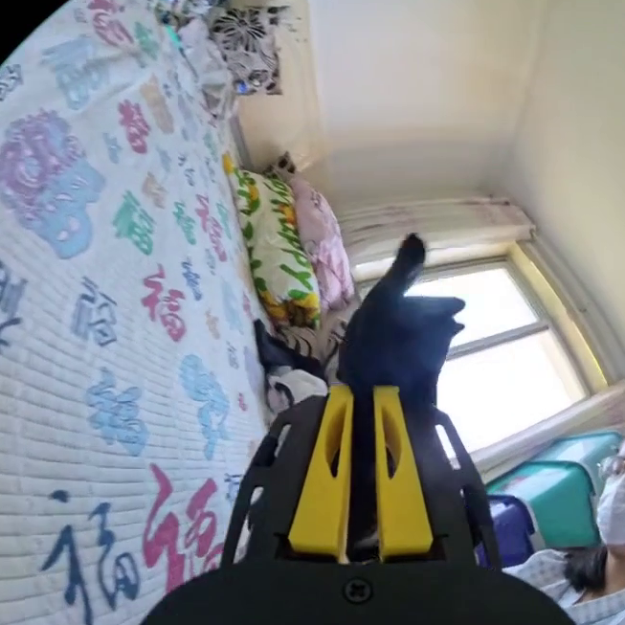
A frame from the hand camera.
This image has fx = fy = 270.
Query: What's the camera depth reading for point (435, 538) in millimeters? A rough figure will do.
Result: about 46 mm
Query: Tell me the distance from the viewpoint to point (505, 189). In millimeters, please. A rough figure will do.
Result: about 2344 mm
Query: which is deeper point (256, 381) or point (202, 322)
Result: point (256, 381)
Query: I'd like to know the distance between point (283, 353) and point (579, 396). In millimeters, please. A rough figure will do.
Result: about 2225 mm
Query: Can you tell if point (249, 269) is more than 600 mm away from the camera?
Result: yes
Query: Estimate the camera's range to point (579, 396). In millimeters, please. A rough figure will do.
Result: about 1337 mm
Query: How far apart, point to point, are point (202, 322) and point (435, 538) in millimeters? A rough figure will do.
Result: about 558 mm
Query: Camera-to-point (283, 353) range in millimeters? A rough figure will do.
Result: about 1036 mm
